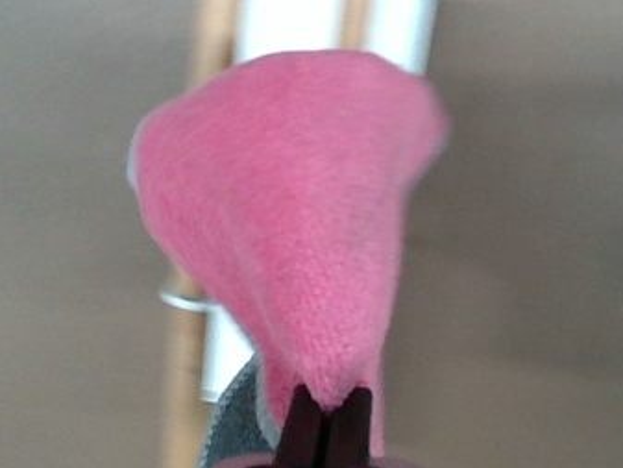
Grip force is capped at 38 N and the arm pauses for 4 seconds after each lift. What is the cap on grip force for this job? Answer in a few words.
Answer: 38 N
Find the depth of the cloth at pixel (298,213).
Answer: about 15.2 centimetres
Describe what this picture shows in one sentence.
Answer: Dark gripper fingers pinch a pink fuzzy cloth above a blurry brownish surface, with light wooden bars and white strips behind it.
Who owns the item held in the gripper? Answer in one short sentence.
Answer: The photo can't tell me who owns it.
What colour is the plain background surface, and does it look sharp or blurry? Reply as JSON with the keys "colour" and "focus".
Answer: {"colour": "greyish brown", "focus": "blurry"}
